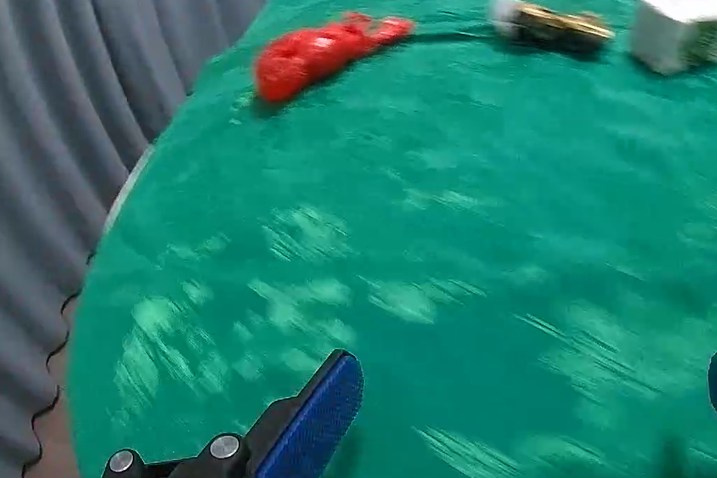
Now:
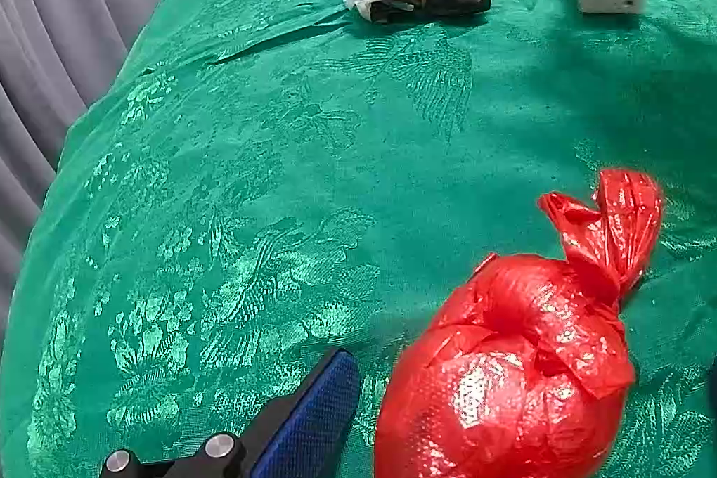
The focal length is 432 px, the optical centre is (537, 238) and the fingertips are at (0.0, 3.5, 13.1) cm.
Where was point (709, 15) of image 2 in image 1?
out of view
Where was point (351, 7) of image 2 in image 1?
[490, 25]
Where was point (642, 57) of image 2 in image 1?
[715, 109]
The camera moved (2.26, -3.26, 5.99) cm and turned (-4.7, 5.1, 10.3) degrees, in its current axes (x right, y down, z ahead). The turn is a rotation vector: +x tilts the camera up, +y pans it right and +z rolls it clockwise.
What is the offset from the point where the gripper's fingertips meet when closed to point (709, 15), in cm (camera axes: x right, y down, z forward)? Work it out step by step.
Match in image 1: out of view, so can't triangulate
Depth ≈ 24.7 cm
Right of the camera ≈ 11.7 cm
Down from the camera ≈ -15.0 cm
From the fingertips = (right, down, depth) - fingertips = (11.7, -15.0, 24.7) - (0.0, 3.5, 13.1) = (11.7, -18.5, 11.6) cm
Between the fingers? no
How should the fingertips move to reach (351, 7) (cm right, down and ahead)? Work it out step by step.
Match in image 1: (490, 25)
Lens distortion: too large to triangulate
Depth ≈ 21.3 cm
Right of the camera ≈ -11.0 cm
Down from the camera ≈ -13.7 cm
From the fingertips = (right, down, depth) - fingertips = (-11.0, -13.7, 21.3) - (0.0, 3.5, 13.1) = (-11.0, -17.2, 8.2) cm
Between the fingers? no
